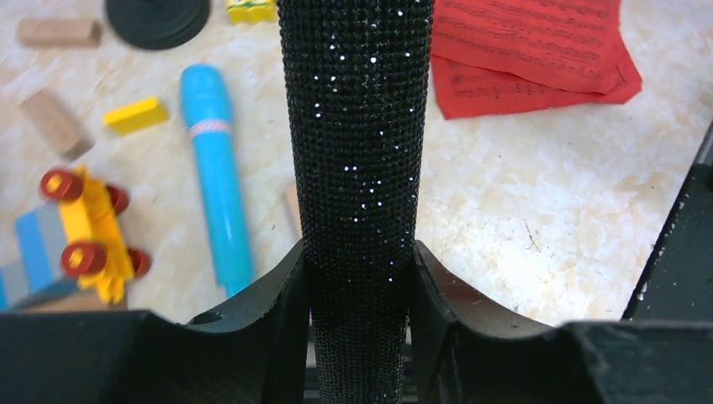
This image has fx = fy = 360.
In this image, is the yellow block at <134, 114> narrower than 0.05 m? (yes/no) yes
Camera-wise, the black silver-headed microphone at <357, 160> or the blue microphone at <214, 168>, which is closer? black silver-headed microphone
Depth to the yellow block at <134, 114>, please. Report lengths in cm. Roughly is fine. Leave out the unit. 33
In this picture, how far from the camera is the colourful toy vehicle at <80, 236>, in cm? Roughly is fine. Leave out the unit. 27
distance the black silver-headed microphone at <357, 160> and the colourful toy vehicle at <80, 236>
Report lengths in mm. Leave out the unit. 283
